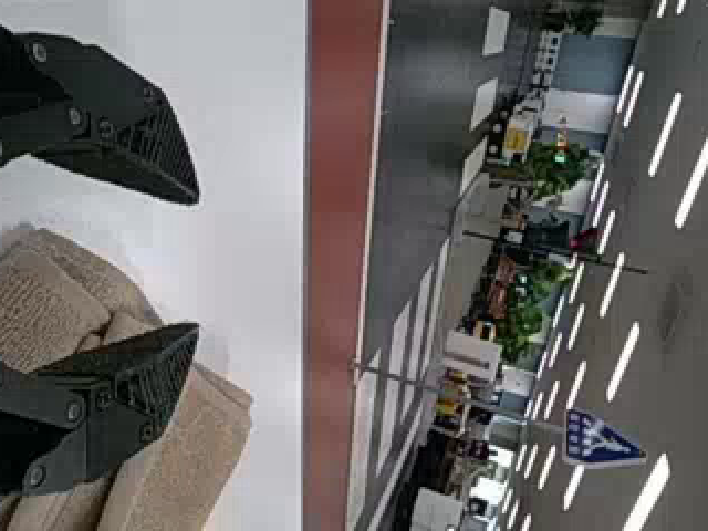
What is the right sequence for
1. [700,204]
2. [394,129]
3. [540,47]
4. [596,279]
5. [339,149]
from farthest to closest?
[540,47]
[596,279]
[700,204]
[394,129]
[339,149]

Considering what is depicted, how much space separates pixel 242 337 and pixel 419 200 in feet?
14.002

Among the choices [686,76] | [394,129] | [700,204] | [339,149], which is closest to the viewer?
[339,149]

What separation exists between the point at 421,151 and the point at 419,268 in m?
1.511

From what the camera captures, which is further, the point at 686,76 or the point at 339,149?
the point at 686,76

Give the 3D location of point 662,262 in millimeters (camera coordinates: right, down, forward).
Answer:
(3952, -44, 5998)

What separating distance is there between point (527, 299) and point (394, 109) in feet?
34.142

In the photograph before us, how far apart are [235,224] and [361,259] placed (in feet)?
9.682

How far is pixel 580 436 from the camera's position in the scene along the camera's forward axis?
3065mm

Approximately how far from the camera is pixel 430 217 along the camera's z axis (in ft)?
17.350

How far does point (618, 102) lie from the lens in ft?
43.706

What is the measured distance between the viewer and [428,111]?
163.11 inches

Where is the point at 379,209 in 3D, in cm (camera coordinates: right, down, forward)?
(18.5, -40.7, 345.2)

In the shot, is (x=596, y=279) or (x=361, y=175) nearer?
(x=361, y=175)

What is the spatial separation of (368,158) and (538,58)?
42.718ft

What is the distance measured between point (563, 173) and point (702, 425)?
5.623 metres

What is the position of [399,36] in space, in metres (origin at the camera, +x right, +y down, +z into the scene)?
(0.288, -1.451, 3.010)

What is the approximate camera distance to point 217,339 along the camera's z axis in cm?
37.6

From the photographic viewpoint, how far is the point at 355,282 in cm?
327.8

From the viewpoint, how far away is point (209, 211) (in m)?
0.328

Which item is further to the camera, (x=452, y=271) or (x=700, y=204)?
(x=452, y=271)

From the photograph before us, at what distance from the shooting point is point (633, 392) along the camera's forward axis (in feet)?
19.287

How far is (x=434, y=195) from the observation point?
17.312 feet
